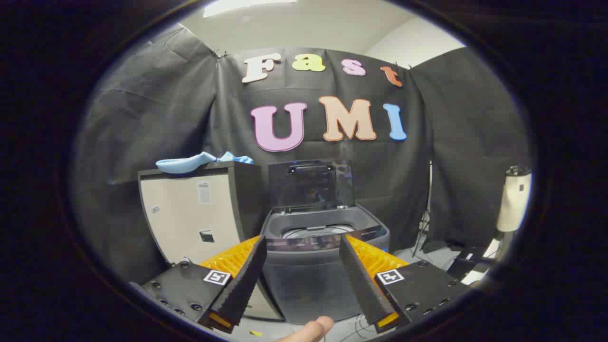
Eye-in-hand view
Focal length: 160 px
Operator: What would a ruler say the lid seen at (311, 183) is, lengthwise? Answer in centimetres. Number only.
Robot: 34
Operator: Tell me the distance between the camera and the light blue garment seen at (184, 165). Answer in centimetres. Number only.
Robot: 26
